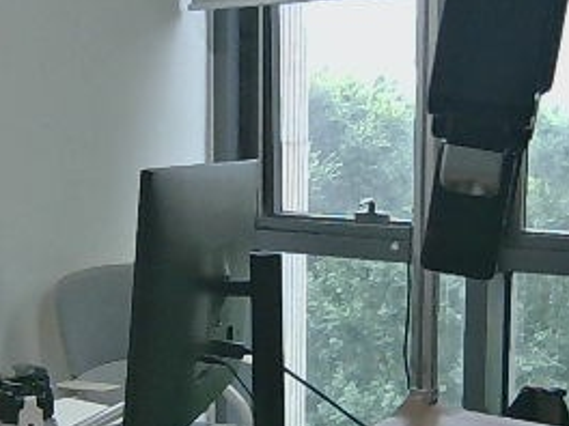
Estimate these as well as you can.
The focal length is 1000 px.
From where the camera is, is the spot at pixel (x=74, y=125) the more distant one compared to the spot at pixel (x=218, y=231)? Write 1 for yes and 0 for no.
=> 1
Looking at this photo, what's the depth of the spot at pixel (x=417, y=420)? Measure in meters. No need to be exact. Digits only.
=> 1.3
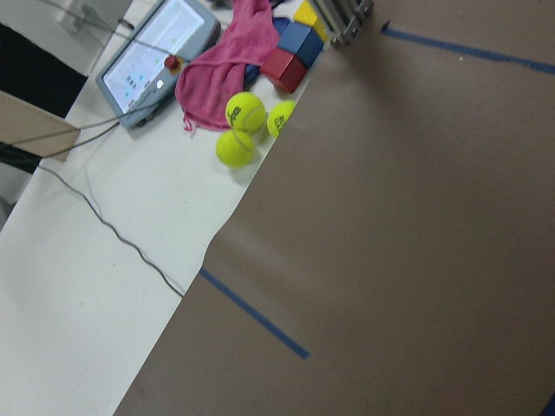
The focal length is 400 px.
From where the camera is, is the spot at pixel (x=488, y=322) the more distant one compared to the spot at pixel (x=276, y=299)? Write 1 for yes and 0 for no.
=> 0
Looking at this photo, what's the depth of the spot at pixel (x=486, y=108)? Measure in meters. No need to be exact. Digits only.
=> 0.4
